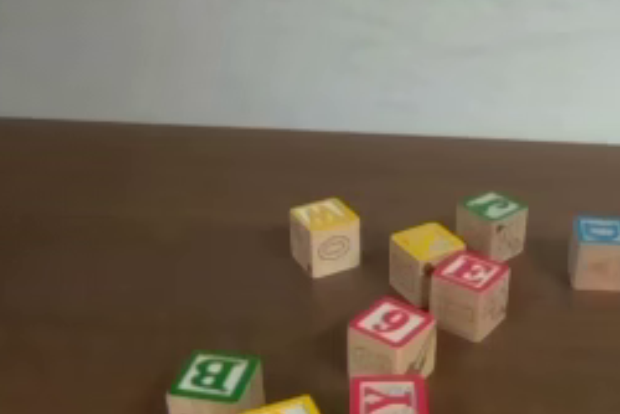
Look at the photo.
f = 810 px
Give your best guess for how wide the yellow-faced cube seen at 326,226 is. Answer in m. Close to 0.037 m.
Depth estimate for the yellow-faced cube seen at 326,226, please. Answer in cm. I'd say 43.8 cm.
